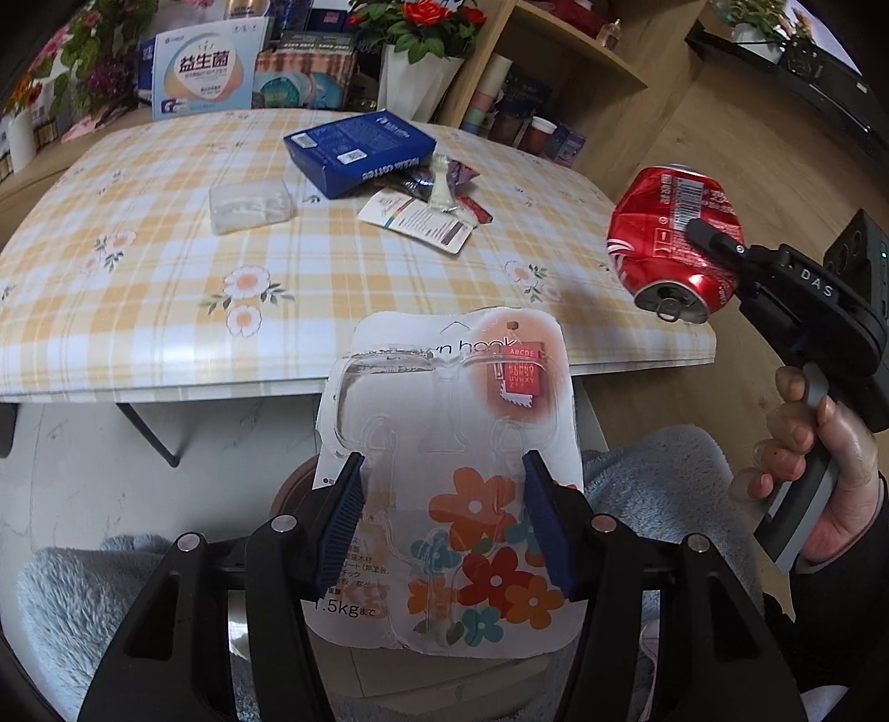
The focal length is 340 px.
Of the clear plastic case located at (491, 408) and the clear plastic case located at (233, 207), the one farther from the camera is the clear plastic case located at (233, 207).
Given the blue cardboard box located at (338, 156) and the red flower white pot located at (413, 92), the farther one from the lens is the red flower white pot.
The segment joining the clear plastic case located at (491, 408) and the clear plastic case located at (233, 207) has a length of 313 mm.
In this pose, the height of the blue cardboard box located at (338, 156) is 63 mm.
